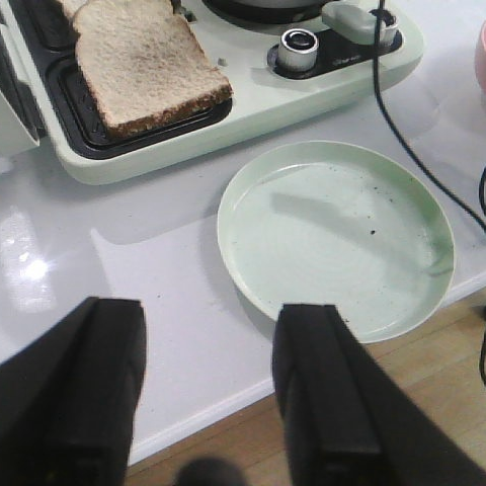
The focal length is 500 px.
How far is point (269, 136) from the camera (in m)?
0.469
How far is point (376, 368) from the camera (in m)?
0.090
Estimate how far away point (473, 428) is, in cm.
109.8
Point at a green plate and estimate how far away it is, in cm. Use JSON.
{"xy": [326, 222], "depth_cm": 41.5}
